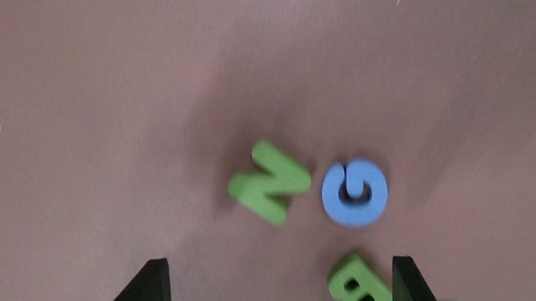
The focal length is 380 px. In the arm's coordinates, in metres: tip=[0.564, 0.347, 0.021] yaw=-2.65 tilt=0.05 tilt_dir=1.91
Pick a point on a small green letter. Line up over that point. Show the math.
Small green letter: pixel (363, 295)
Going straight down, the gripper lands at: (284, 238)
Error right in the picture ≈ 0.040 m
Error up in the picture ≈ -0.032 m
Picture right, in the arm's axes = (cos(yaw), sin(yaw)) = (cos(-2.65), sin(-2.65)) = (-0.882, -0.472)
Picture up, in the arm's axes = (-sin(yaw), cos(yaw)) = (0.472, -0.882)
Move = error right · picture right + error up · picture up = 0.040 · (-0.882, -0.472) + (-0.032) · (0.472, -0.882) = (-0.050, 0.009) m
Target = tip + move = (0.564, 0.347) + (-0.050, 0.009) = (0.514, 0.356) m
Distance to move = √((-0.050)² + 0.009²) = 0.051 m
Lined up to begin with (within 0.02 m)? 0.051 ≥ 0.02, so no
